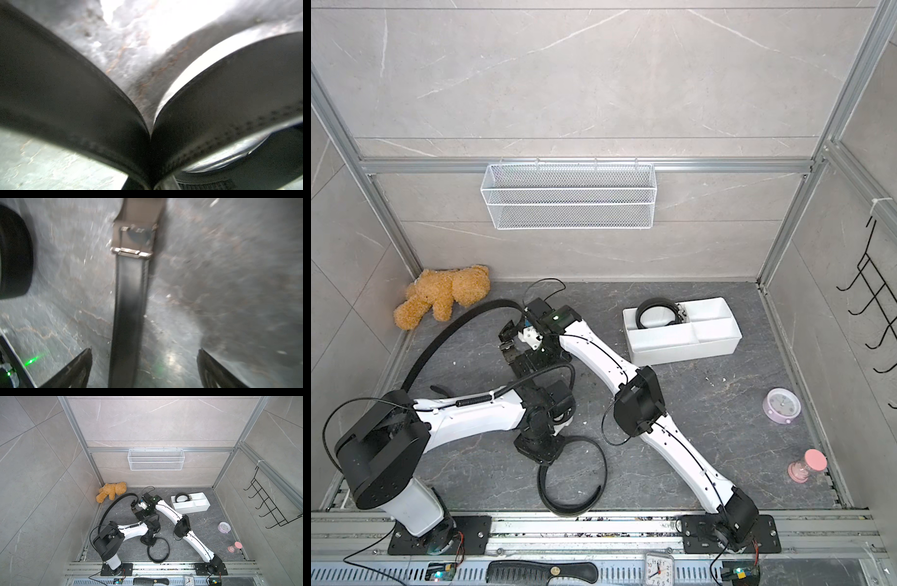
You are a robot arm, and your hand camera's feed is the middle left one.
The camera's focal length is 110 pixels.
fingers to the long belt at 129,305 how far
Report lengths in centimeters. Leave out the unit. 5.0
